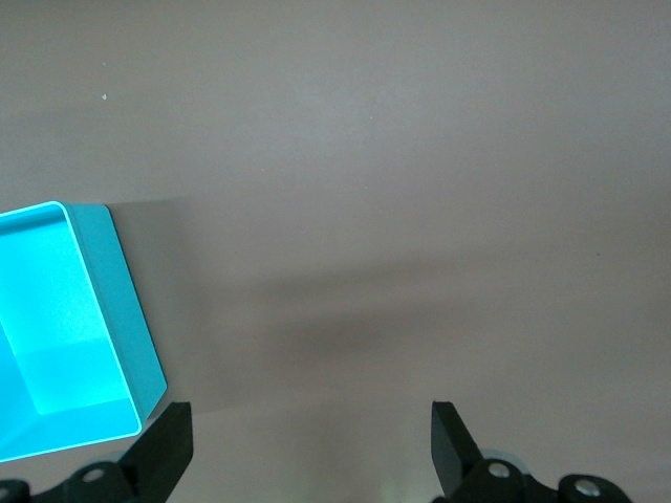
Depth estimate for the point at (x=100, y=162), please. [millimeters]
571 millimetres.
Quick one: depth of the point at (x=580, y=110), in millimeters?
543 millimetres.
Depth estimate for the point at (x=510, y=395), please. [millimeters]
631 millimetres.
Find the depth of the point at (x=520, y=220). [millimeters]
575 millimetres.
